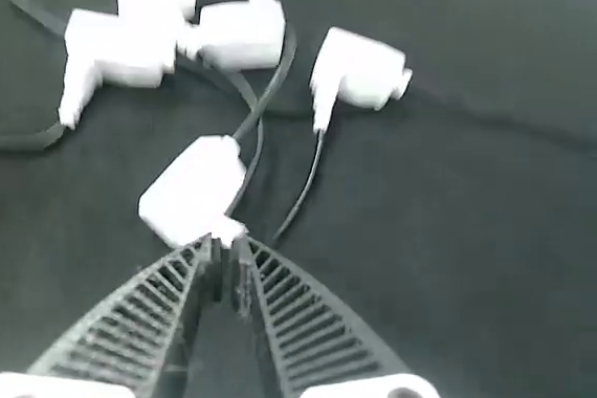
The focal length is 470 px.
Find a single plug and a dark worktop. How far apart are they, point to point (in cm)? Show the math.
Single plug: pixel (358, 72), depth ≈ 27.1 cm
Dark worktop: pixel (471, 238), depth ≈ 25.1 cm
Gap across the image ≈ 10.6 cm
Depth gap = 27.1 - 25.1 = 2.0 cm
Straight-line distance = √(gap across the image² + depth gap²) = √(10.6² + 2.0²) = 10.8 cm
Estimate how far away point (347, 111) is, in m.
0.278
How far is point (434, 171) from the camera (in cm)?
26.7
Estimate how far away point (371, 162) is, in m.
0.264
